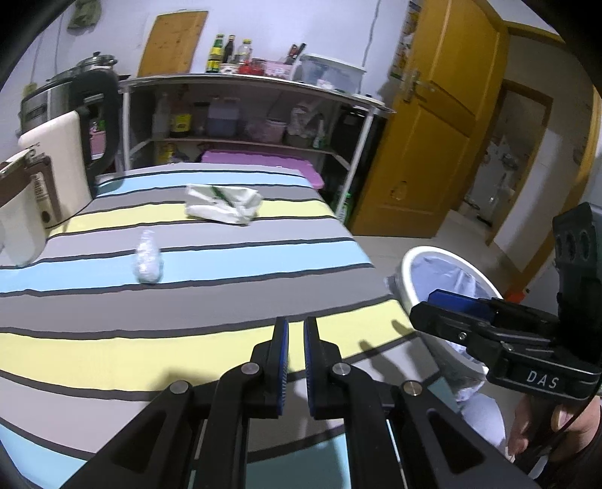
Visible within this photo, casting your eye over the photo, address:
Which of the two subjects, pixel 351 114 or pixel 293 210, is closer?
pixel 293 210

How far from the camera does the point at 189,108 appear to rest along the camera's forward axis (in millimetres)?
863

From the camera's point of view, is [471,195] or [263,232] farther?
[471,195]

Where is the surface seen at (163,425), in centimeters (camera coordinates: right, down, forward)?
(-3.9, 4.8, 4.6)

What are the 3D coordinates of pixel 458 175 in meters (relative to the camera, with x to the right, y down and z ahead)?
(1.070, -0.580, 1.191)

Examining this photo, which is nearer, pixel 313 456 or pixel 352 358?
pixel 313 456

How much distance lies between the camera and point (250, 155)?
1.033 meters

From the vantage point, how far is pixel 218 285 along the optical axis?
20.8 cm

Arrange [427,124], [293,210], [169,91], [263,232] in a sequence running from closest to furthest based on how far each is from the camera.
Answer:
1. [263,232]
2. [293,210]
3. [169,91]
4. [427,124]

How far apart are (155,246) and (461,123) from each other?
151.9 centimetres

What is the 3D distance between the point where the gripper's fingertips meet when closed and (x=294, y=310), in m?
0.077

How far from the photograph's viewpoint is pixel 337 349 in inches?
3.79

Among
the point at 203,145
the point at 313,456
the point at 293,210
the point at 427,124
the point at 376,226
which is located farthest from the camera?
the point at 376,226

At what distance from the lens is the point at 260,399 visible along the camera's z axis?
6.8cm

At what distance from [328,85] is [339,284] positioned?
0.932 m

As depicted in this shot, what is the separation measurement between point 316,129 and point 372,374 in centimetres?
119.3

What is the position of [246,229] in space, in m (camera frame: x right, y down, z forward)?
(-0.064, -0.041, 0.280)

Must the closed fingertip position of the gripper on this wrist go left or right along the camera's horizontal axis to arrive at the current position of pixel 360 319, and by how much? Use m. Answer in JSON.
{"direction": "right", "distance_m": 0.060}

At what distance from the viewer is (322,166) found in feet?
4.411

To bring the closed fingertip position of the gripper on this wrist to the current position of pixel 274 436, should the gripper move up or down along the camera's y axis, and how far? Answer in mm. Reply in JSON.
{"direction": "down", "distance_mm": 81}

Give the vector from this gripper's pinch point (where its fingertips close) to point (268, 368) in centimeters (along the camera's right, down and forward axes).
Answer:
(-1.1, 0.6, -4.9)

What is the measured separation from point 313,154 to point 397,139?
496 mm

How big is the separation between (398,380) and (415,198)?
1.321m

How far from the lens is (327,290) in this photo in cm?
23.4

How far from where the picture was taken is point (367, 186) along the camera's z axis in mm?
1098

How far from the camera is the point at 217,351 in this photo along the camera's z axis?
0.160 meters

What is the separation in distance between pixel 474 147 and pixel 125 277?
1762mm
